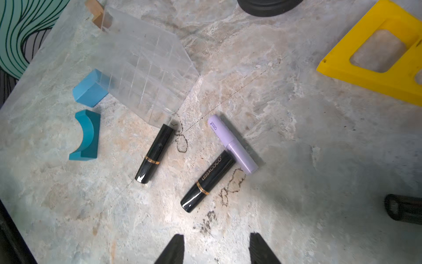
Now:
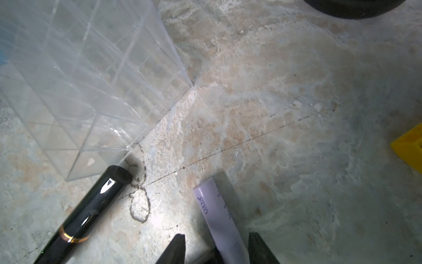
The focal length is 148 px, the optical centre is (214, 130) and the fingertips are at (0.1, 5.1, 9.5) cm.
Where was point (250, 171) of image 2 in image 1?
[239, 108]
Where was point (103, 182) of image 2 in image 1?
[163, 128]
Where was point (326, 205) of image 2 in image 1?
[286, 113]
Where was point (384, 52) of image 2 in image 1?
[302, 24]
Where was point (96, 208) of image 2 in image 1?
[162, 143]
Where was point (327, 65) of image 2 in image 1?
[271, 41]
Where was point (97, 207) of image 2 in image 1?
[162, 142]
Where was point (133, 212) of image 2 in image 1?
[179, 148]
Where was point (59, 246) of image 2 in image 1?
[146, 164]
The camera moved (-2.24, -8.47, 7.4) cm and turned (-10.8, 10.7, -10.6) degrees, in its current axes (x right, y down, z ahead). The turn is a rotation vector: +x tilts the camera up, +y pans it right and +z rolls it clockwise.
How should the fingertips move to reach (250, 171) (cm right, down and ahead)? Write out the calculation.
Match in image 1: (239, 108)
Lens distortion: small
With the camera's turn undone = (239, 108) rotated by (10.8, -10.7, 10.6) degrees = (218, 82)
Shift in y = 82 - 171 = -89 px
Pixels from centre = 82 - 130 = -48 px
Depth = (focal length * move down - pixels from centre * move ahead) / shift = (148 * (-8.47) - (-48) * 7.4) / (-89) = (-1253.56 - (-355.2)) / (-89) = -898.36 / (-89) = 10.1 cm
Right of the camera ≈ 2.5 cm
Down from the camera ≈ 2.6 cm
Offset = (right, down, depth) - fingertips = (2.5, 2.6, 10.1) - (0.1, 5.1, 9.5) = (2.4, -2.5, 0.6) cm
Would the fingertips close on that exact spot? no
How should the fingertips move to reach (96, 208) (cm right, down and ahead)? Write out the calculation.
Match in image 1: (162, 143)
Lens distortion: small
With the camera's turn undone = (162, 143) rotated by (10.8, -10.7, 10.6) degrees = (129, 101)
Shift in y = 101 - 208 = -107 px
Pixels from centre = 101 - 130 = -29 px
Depth = (focal length * move down - pixels from centre * move ahead) / shift = (148 * (-8.47) - (-29) * 7.4) / (-107) = (-1253.56 - (-214.6)) / (-107) = -1038.96 / (-107) = 9.7 cm
Right of the camera ≈ -7.8 cm
Down from the camera ≈ 4.8 cm
Offset = (right, down, depth) - fingertips = (-7.8, 4.8, 9.7) - (0.1, 5.1, 9.5) = (-7.9, -0.3, 0.2) cm
Would the fingertips close on that exact spot? no
